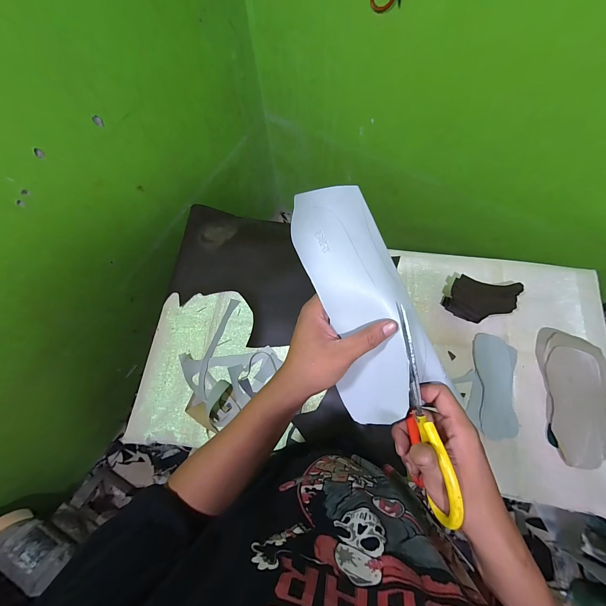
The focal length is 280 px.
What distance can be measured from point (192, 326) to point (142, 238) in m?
0.38

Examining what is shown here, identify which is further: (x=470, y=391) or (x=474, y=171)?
(x=474, y=171)

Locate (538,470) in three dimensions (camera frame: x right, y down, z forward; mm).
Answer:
(539, 382, 646)

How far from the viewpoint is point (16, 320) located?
0.72m

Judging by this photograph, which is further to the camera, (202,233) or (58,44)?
(202,233)

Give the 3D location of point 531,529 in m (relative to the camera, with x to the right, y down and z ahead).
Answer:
(0.937, 0.926, 1.157)

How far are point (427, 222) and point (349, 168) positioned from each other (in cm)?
39.3

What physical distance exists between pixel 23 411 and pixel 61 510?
393mm

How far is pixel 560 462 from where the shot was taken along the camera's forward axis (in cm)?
64.0

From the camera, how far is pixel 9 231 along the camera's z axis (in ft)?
2.00

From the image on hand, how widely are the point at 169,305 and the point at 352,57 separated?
0.89m

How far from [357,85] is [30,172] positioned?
0.89 m

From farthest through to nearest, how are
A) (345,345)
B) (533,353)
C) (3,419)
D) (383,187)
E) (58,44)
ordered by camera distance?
(383,187)
(3,419)
(533,353)
(58,44)
(345,345)

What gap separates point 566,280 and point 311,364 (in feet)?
2.86

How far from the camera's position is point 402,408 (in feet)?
0.97

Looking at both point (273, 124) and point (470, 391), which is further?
point (273, 124)

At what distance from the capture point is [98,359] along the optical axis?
3.391 ft

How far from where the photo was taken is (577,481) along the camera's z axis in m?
0.62

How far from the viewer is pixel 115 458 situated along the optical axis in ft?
4.31

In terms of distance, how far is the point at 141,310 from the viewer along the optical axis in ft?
3.56

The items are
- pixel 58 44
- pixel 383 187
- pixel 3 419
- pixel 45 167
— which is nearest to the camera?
pixel 58 44

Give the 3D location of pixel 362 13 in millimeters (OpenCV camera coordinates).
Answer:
(153, -750, 734)

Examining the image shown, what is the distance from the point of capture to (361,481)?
35.5 cm
